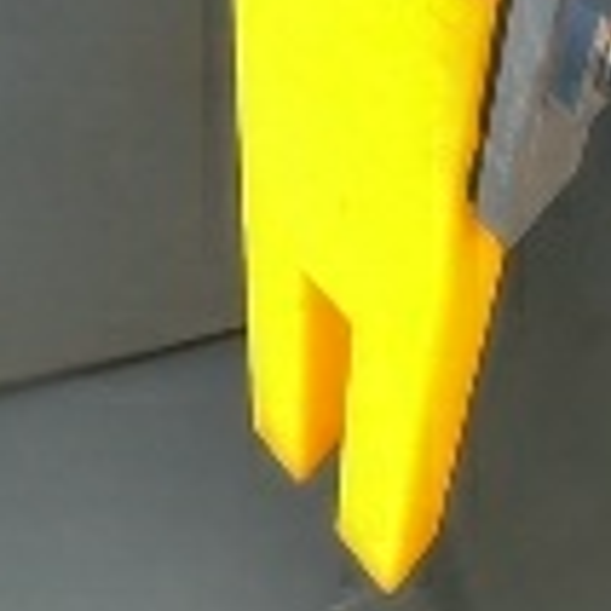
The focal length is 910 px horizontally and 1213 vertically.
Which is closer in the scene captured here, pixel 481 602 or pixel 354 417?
pixel 354 417

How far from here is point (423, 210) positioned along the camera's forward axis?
14.5cm

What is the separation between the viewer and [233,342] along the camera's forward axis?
0.446 m

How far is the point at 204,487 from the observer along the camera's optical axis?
419mm

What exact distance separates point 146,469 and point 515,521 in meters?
0.167

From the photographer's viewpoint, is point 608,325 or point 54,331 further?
point 54,331

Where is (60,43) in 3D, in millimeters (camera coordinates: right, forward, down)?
(-108, 396, -87)

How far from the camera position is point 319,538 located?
41.0cm

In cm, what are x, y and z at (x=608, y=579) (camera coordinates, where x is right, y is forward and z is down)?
(11.4, 34.4, 7.7)

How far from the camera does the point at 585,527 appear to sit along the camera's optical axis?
0.353 m

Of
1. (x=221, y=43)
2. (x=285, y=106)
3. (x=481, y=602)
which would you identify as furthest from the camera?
(x=221, y=43)

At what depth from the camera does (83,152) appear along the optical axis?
40.9 centimetres

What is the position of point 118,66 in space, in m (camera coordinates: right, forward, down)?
(-0.084, 0.402, -0.081)

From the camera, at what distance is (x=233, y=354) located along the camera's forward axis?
0.444 m

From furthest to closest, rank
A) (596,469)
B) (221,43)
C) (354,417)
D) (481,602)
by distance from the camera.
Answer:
(221,43)
(481,602)
(596,469)
(354,417)

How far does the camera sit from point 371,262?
16.5 cm

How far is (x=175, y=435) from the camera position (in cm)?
42.9

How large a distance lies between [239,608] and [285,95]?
271 millimetres

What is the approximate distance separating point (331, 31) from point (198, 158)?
282 mm

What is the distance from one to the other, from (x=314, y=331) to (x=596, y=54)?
11.4 centimetres

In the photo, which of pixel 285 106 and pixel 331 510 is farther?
pixel 331 510

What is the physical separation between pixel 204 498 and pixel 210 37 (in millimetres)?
157
